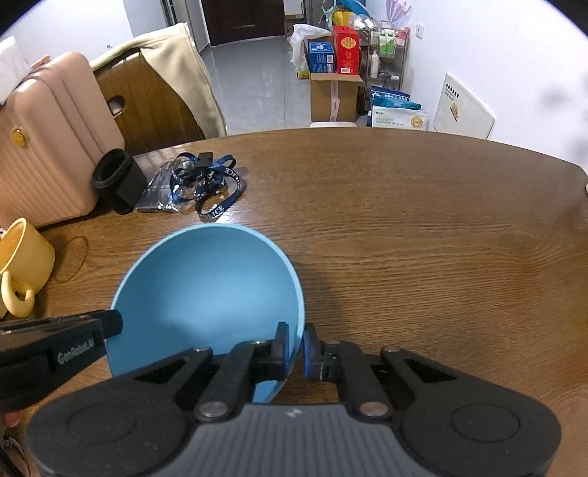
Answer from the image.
Point column 385, row 338 lies at roughly 22.7 centimeters from the camera.
Straight-line distance, point column 165, row 192 to point column 288, row 139: 19.1 centimeters.
Between point column 343, row 41 and point column 494, row 232, the more distant from the lens is point column 343, row 41.
Looking through the camera, point column 165, row 192 is about 32.6 centimeters away.
